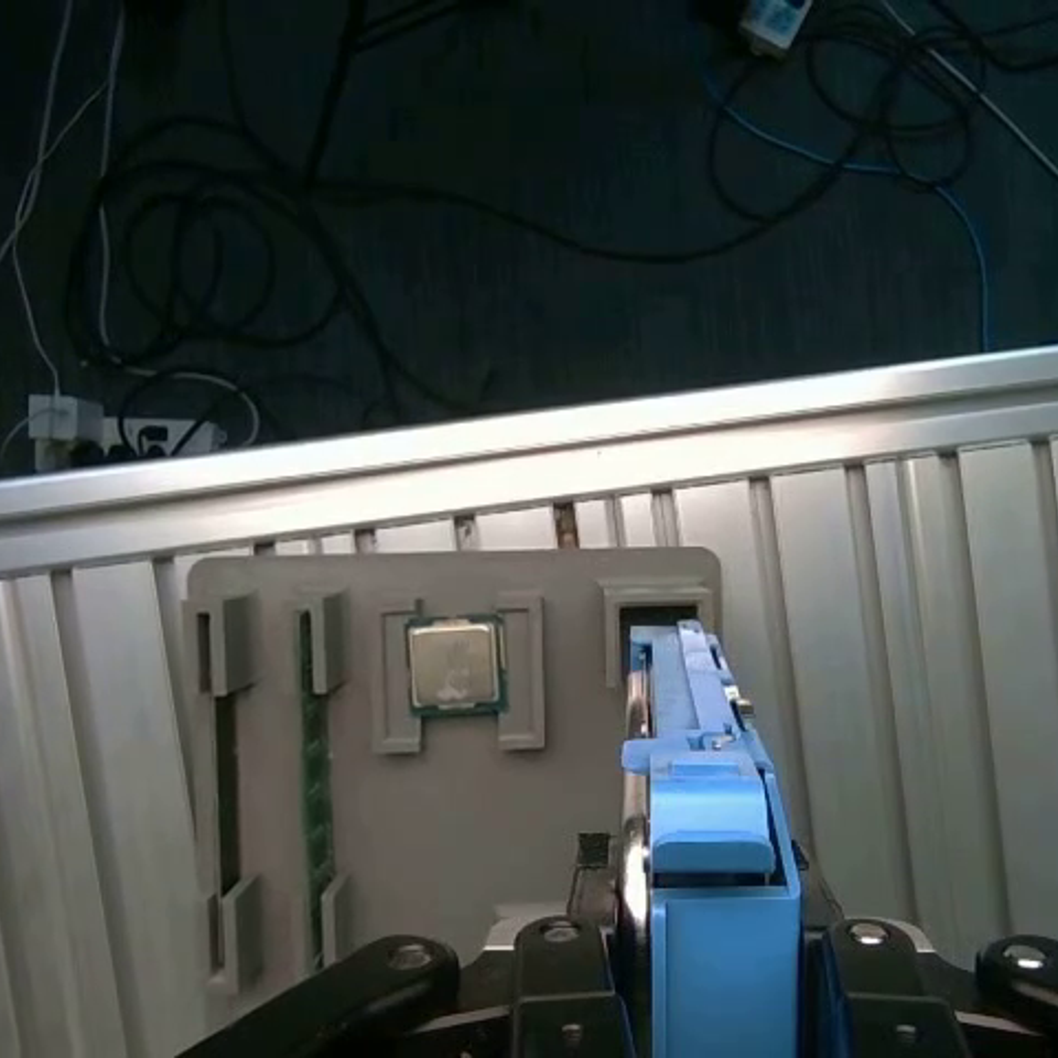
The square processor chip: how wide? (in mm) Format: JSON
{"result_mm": 35}
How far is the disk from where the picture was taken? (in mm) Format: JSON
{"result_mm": 147}
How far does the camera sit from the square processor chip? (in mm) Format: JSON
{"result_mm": 330}
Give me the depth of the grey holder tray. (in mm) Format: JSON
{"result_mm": 344}
